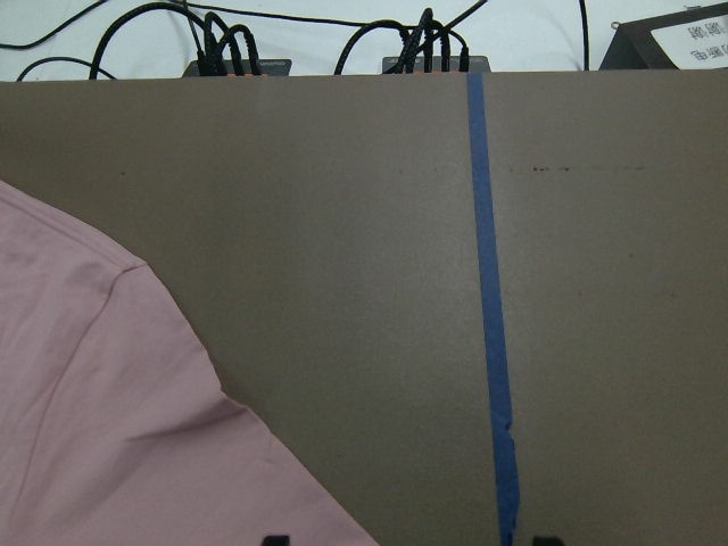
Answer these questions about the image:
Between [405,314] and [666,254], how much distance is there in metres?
0.144

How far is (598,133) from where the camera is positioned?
319 millimetres

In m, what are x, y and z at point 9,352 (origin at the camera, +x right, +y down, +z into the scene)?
(-0.183, 0.042, 0.270)

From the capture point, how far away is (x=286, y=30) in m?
0.521

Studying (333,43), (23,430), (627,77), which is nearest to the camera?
(23,430)

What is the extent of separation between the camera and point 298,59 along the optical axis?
19.75 inches

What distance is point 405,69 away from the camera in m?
0.415

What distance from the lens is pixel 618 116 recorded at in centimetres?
32.4

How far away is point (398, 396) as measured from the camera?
254 millimetres

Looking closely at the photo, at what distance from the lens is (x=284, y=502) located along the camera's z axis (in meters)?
0.234

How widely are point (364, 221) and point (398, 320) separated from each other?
6.3cm

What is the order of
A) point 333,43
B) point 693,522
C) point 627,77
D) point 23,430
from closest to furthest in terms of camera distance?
point 693,522, point 23,430, point 627,77, point 333,43

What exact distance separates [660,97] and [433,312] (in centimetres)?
20.7

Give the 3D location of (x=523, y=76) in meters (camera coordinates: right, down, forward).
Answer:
(0.102, -0.126, 0.340)

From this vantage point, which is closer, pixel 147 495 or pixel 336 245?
pixel 147 495

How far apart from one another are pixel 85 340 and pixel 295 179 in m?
0.143

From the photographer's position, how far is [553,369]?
0.257m

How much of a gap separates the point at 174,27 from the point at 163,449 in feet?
1.461

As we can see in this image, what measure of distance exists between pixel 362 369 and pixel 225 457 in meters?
0.076

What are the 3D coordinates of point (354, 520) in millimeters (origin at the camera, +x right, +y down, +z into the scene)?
(-5, 109, 230)

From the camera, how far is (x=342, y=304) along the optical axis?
0.276 meters

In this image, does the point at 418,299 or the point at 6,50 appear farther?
the point at 6,50

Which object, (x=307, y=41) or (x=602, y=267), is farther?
(x=307, y=41)
